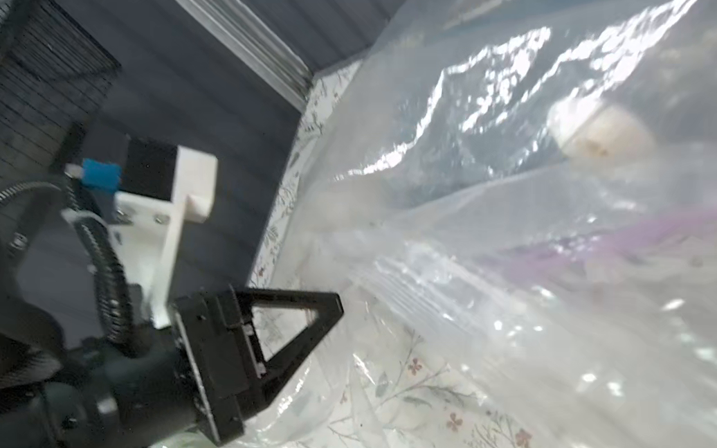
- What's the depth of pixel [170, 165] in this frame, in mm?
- 244 mm
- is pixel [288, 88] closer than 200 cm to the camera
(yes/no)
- yes
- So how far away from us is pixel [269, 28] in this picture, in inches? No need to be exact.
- 31 in
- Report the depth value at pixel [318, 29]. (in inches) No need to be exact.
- 30 in
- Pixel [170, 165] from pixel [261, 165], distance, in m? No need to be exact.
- 0.52 m
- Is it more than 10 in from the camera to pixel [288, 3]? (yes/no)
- yes
